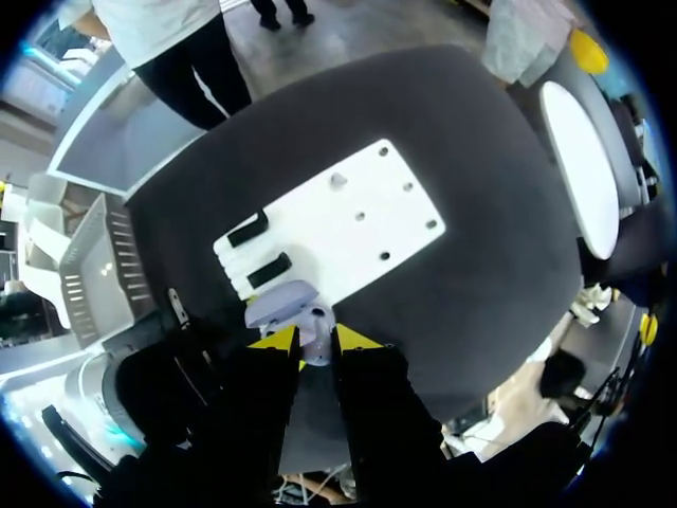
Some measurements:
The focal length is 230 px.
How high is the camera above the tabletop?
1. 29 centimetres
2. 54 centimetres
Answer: 1
